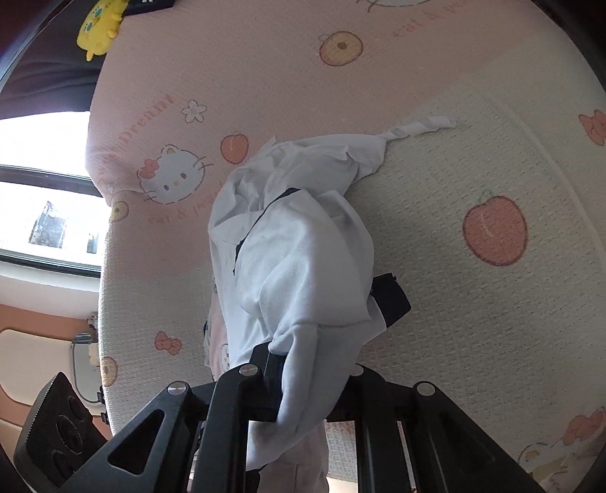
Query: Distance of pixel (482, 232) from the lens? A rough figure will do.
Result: The depth is 147 mm.
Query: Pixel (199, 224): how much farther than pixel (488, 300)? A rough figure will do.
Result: Approximately 315 mm.
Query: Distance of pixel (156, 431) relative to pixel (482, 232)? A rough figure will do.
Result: Around 229 mm, point to point.
